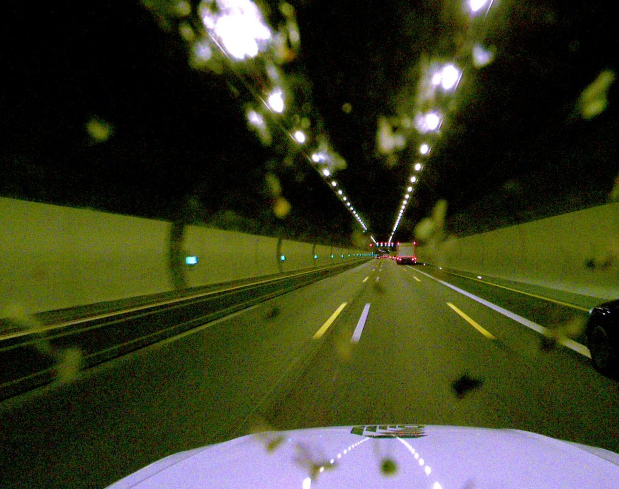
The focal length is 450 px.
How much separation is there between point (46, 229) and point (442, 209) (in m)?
31.9

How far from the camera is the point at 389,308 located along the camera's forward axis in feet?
41.2

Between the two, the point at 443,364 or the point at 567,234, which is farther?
the point at 567,234

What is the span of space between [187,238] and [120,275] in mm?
5918

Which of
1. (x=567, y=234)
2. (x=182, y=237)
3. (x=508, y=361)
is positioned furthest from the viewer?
(x=182, y=237)

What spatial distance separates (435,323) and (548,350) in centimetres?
327

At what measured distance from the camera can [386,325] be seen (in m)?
9.69

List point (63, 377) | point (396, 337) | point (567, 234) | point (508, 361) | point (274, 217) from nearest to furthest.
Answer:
point (508, 361) → point (63, 377) → point (396, 337) → point (567, 234) → point (274, 217)

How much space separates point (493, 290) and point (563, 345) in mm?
11420

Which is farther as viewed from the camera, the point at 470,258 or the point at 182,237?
the point at 470,258

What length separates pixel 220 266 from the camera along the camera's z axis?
27.4 meters

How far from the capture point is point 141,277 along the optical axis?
18990 mm

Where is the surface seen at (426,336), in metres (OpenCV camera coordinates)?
(2.21, 1.67, 8.10)

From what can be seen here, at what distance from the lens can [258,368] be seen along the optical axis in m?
6.33

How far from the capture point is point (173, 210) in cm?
2107

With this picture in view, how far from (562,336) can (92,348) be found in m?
7.66

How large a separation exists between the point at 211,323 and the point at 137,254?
9176 millimetres

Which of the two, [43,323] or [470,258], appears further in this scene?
[470,258]

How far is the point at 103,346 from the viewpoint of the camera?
7.41m

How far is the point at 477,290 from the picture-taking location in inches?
707

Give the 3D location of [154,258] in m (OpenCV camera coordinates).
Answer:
(-6.21, 0.59, 20.20)

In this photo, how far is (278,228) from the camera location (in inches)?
1542

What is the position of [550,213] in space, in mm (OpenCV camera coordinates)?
(10058, -1308, 17534)
